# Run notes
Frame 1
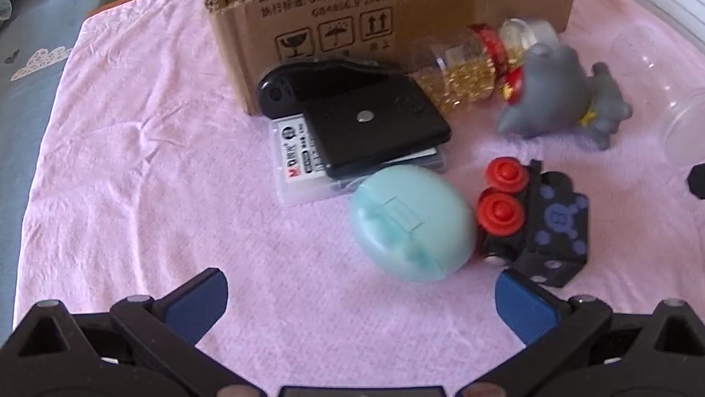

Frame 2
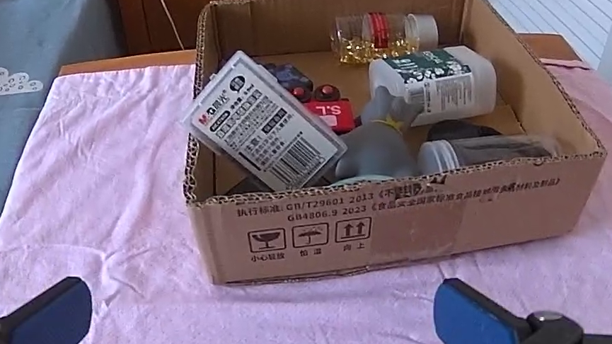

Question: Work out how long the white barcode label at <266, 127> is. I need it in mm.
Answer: 86mm

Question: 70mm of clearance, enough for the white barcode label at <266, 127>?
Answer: Yes

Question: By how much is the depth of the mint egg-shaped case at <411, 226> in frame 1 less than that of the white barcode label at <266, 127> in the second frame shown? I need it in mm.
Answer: 135mm

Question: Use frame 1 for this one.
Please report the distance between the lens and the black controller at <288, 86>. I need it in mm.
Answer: 221mm

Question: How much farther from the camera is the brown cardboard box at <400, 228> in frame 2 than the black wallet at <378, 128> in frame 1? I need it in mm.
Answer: 83mm

